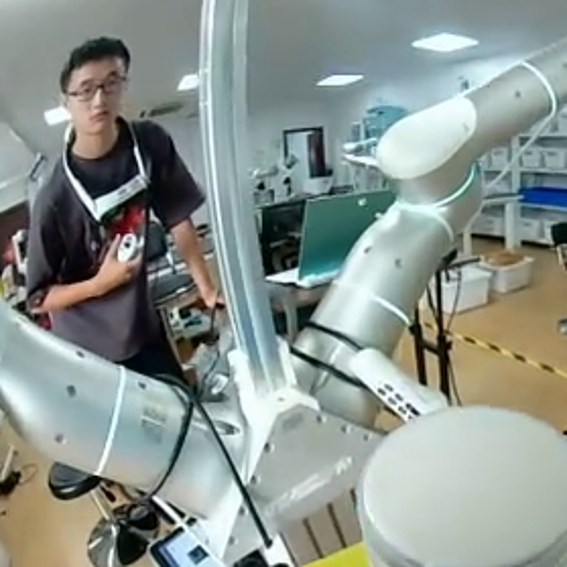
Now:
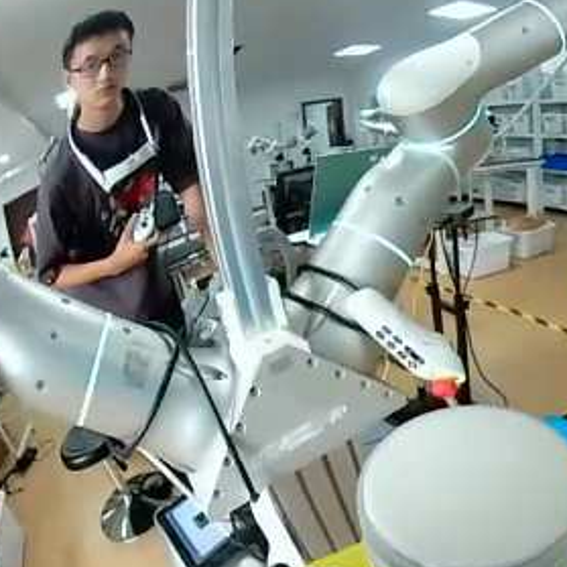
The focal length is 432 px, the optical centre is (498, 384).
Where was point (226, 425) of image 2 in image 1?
[241, 477]
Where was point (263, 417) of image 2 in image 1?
[276, 470]
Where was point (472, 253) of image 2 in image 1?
[455, 291]
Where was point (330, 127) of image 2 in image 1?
[310, 156]
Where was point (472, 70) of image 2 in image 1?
[468, 134]
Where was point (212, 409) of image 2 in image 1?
[227, 461]
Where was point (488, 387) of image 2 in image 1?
hidden
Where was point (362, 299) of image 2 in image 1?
[365, 359]
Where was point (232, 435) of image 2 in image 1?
[247, 487]
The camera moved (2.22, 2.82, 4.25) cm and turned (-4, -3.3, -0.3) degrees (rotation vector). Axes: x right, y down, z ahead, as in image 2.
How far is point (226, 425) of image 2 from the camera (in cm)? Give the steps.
Same point in image 1: (241, 477)
Lens distortion: too large to triangulate
Depth: about 36.6 cm
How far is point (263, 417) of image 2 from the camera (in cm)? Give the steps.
Same point in image 1: (276, 470)
Lens distortion: too large to triangulate
Depth: about 38.5 cm
